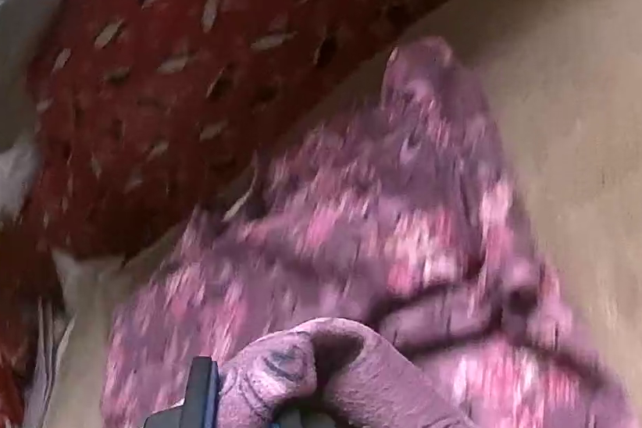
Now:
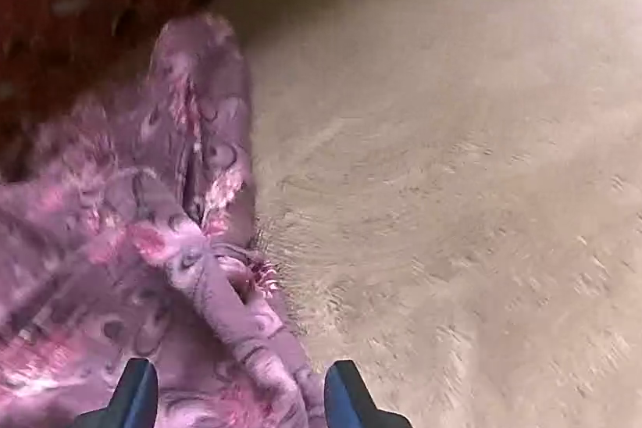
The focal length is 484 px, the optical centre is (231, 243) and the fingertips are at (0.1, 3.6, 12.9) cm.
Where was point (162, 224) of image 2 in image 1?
[445, 241]
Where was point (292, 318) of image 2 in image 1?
[581, 314]
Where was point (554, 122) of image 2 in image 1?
out of view
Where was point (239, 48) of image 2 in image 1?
[465, 66]
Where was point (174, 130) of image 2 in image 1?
[439, 152]
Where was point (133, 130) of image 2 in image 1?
[391, 156]
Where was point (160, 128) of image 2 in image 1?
[422, 151]
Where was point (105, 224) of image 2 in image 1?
[386, 247]
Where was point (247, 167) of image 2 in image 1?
[511, 179]
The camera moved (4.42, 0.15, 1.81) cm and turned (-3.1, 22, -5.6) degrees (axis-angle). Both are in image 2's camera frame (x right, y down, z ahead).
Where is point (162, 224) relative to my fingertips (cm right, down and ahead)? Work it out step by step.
In image 1: (445, 241)
Lens distortion: too large to triangulate
Depth ≈ 21.9 cm
Right of the camera = (x − centre x) × depth ÷ focal length = (162 − 231) × 21.9 ÷ 484 = -3.1 cm
Down from the camera = (y − centre y) × depth ÷ focal length = (224 − 243) × 21.9 ÷ 484 = -0.9 cm
Offset = (right, down, depth) − fingertips = (-3.1, -0.9, 21.9) − (0.1, 3.6, 12.9) = (-3.2, -4.5, 9.0) cm
Is that point where the fingertips would close? no
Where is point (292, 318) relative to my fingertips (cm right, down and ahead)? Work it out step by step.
In image 1: (581, 314)
Lens distortion: too large to triangulate
Depth ≈ 17.6 cm
Right of the camera = (x − centre x) × depth ÷ focal length = (292 − 231) × 17.6 ÷ 484 = 2.2 cm
Down from the camera = (y − centre y) × depth ÷ focal length = (318 − 243) × 17.6 ÷ 484 = 2.7 cm
Offset = (right, down, depth) − fingertips = (2.2, 2.7, 17.6) − (0.1, 3.6, 12.9) = (2.1, -0.9, 4.7) cm
Is that point where the fingertips would close? no
